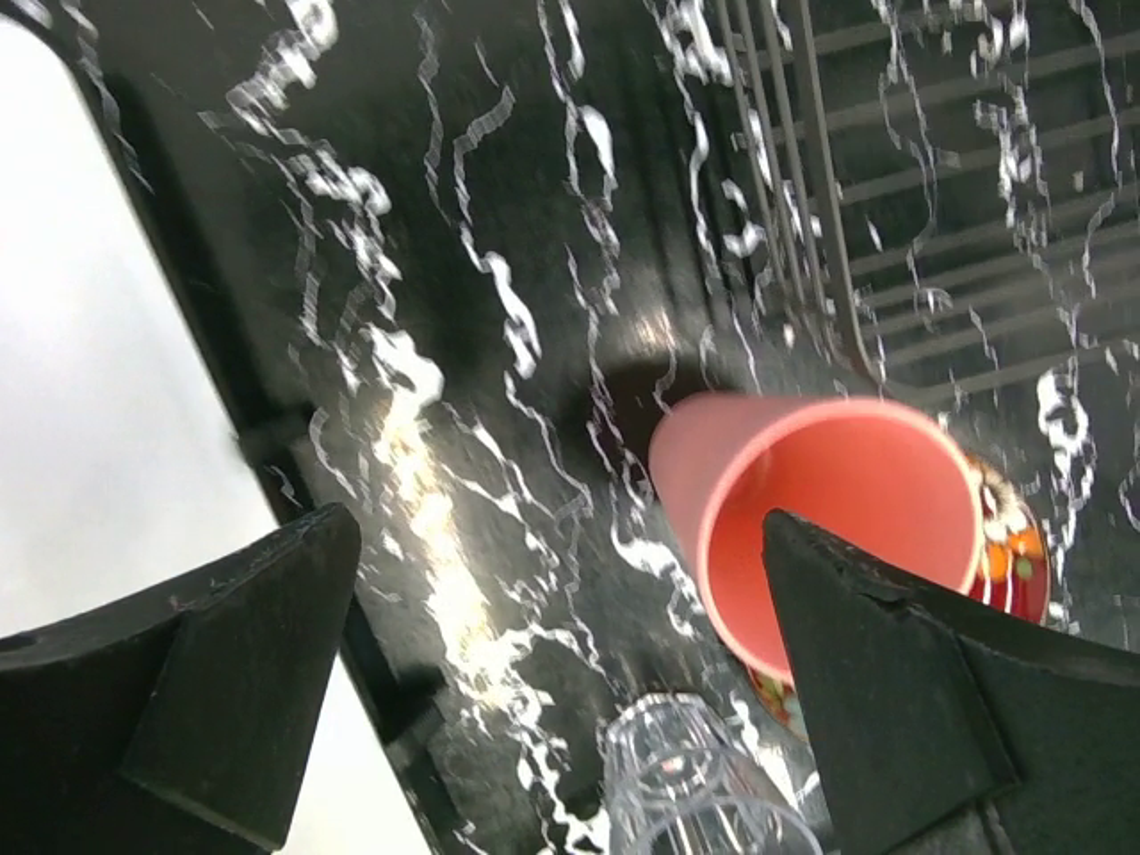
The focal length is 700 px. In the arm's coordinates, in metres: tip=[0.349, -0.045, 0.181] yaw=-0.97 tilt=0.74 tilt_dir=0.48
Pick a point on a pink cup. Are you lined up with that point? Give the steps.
Pink cup: pixel (864, 467)
Spot straight below the gripper: (528, 425)
Offset right in the image ≈ 0.112 m
Offset up in the image ≈ -0.004 m
Image right, in the arm's axes = (cos(yaw), sin(yaw)) = (cos(-0.97), sin(-0.97)) = (0.565, -0.825)
Image up, in the arm's axes = (-sin(yaw), cos(yaw)) = (0.825, 0.565)
Move = offset right * image right + offset up * image up = 0.112 * (0.565, -0.825) + (-0.004) * (0.825, 0.565) = (0.060, -0.095) m
New position = tip + move = (0.349, -0.045) + (0.060, -0.095) = (0.409, -0.140) m
Length of the move = sqrt(0.060^2 + (-0.095)^2) = 0.112 m
Lined up (within 0.02 m)? 0.112 >= 0.02, so no
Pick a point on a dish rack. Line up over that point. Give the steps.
Dish rack: pixel (948, 141)
Spot straight below the gripper: (528, 425)
Offset right in the image ≈ 0.190 m
Offset up in the image ≈ 0.130 m
Image right, in the arm's axes = (cos(yaw), sin(yaw)) = (cos(-0.97), sin(-0.97)) = (0.565, -0.825)
Image up, in the arm's axes = (-sin(yaw), cos(yaw)) = (0.825, 0.565)
Move = offset right * image right + offset up * image up = 0.190 * (0.565, -0.825) + 0.130 * (0.825, 0.565) = (0.215, -0.083) m
New position = tip + move = (0.349, -0.045) + (0.215, -0.083) = (0.564, -0.128) m
Length of the move = sqrt(0.215^2 + (-0.083)^2) = 0.230 m
Already lined up (within 0.02 m)? 0.230 >= 0.02, so no
